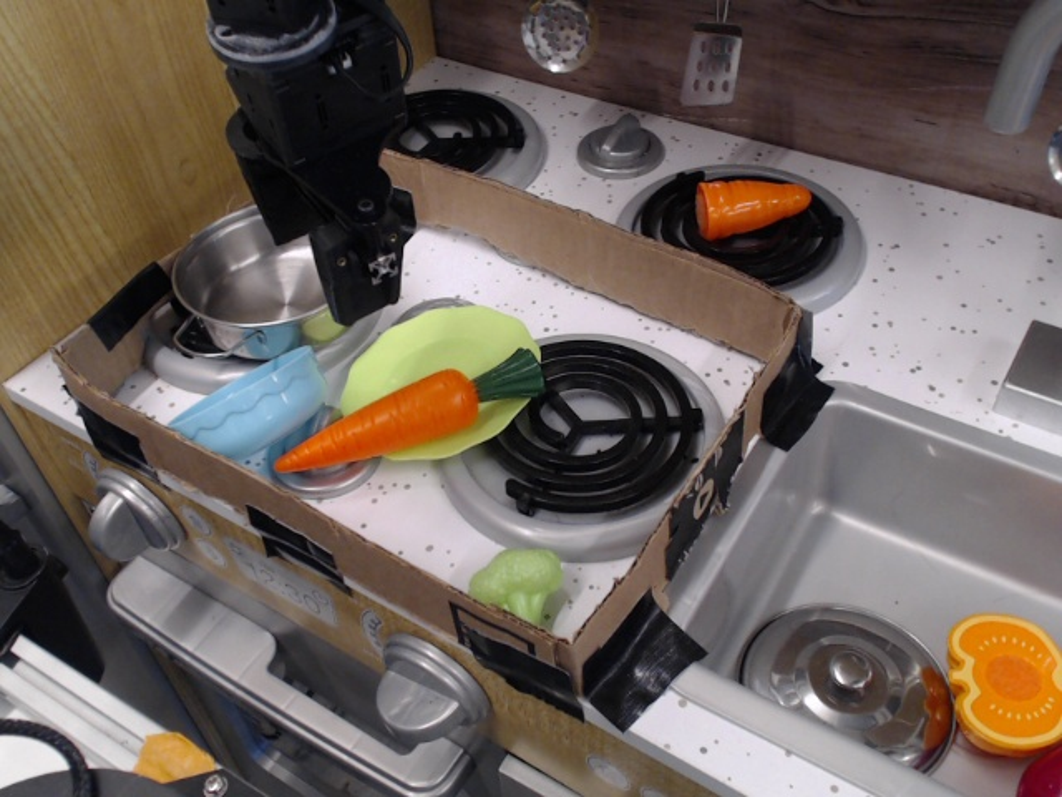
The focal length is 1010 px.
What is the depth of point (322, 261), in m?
0.347
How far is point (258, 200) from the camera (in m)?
0.386
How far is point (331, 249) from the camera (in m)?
0.336
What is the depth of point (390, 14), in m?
0.318
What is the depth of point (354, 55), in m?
0.318
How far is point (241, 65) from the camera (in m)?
0.300
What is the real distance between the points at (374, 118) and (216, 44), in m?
0.057
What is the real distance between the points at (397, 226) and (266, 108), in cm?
5.6
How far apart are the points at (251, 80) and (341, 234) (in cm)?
5.5
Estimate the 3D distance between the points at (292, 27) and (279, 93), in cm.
2.3
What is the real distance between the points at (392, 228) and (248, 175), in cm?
7.1
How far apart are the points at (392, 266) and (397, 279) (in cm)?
2.8
